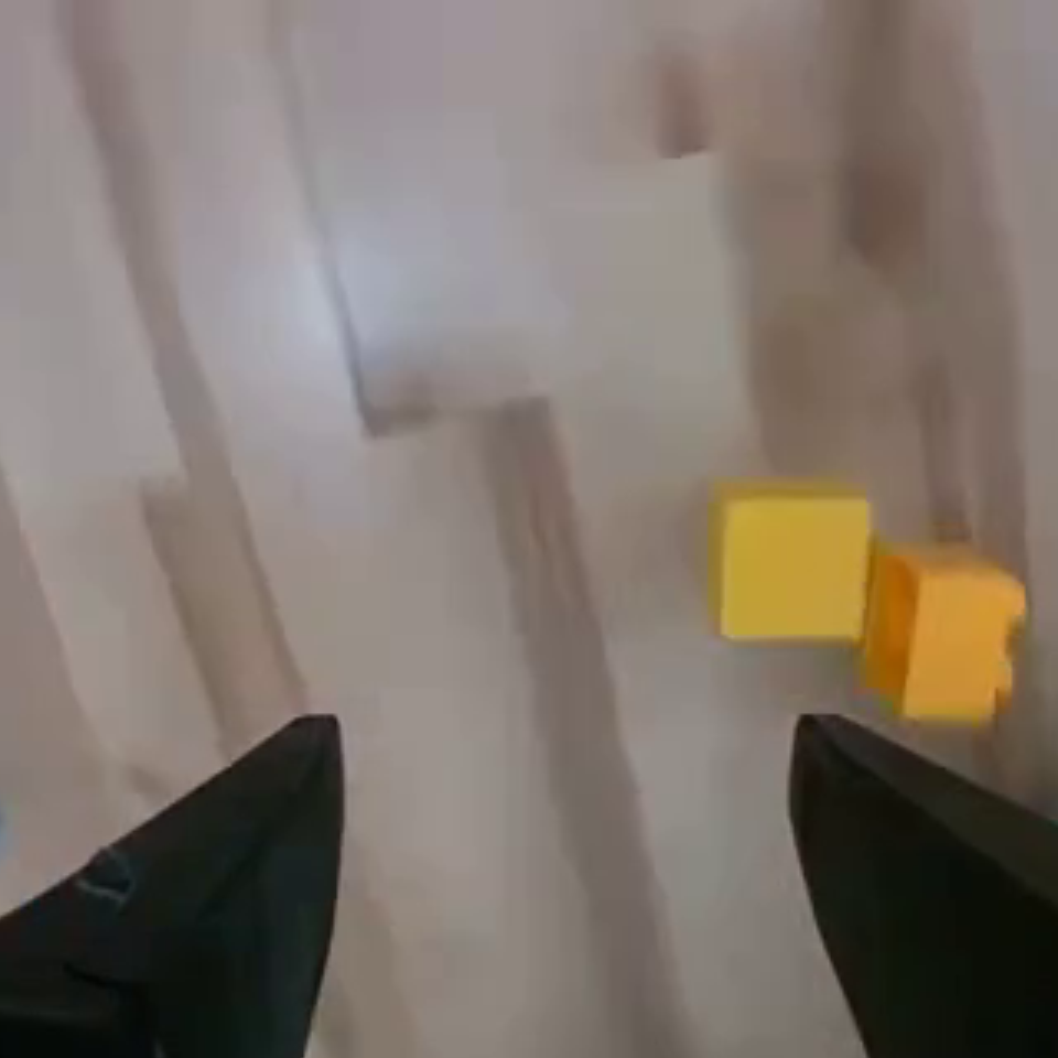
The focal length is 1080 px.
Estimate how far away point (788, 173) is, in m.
0.23
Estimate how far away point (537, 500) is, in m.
0.25
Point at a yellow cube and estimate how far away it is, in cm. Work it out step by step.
Location: (795, 524)
Endpoints: (712, 560), (867, 560)
Size in pixels = 867 - 712 = 155 px
Physical size ≈ 3.2 cm
Depth = focal length · physical size / size in pixels = 1080 · 3.2 / 155 = 22.3 cm
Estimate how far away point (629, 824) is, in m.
0.27
